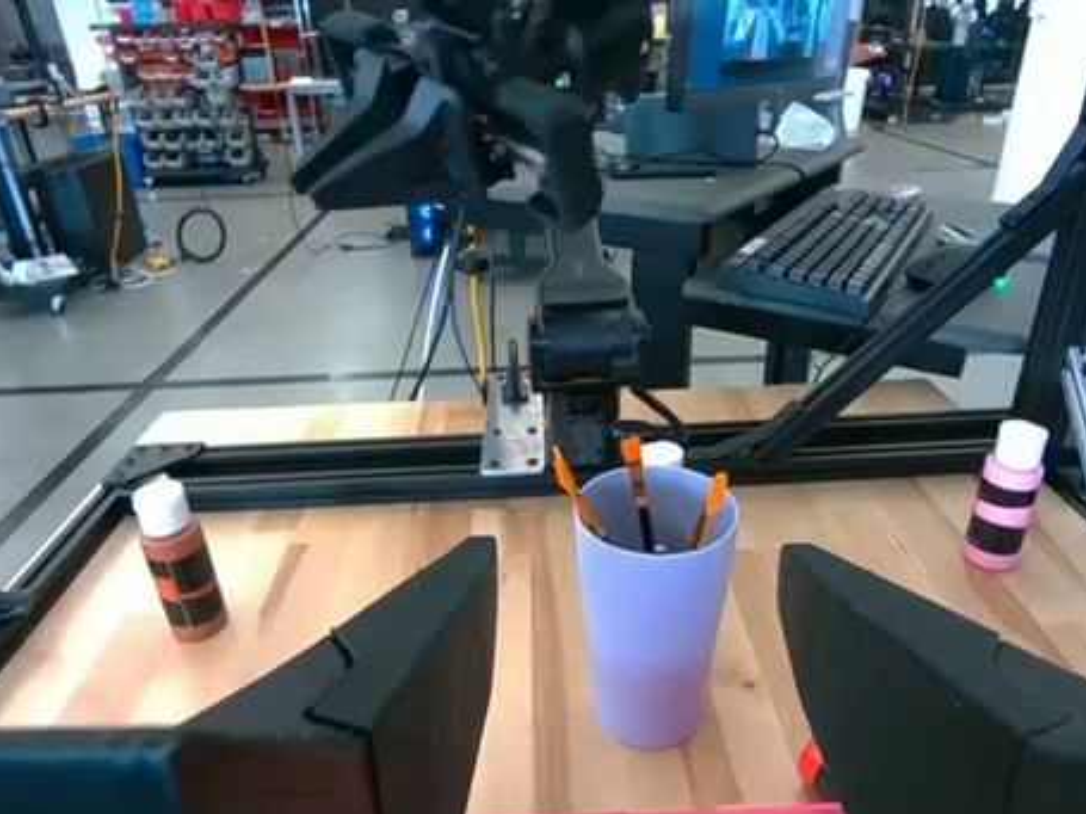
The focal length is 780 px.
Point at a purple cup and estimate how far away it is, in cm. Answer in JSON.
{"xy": [655, 595], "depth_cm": 34.3}
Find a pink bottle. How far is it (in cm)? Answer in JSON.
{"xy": [1010, 469], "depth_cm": 48.1}
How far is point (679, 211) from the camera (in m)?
0.870
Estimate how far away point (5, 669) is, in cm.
45.5
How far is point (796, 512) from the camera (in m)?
0.576
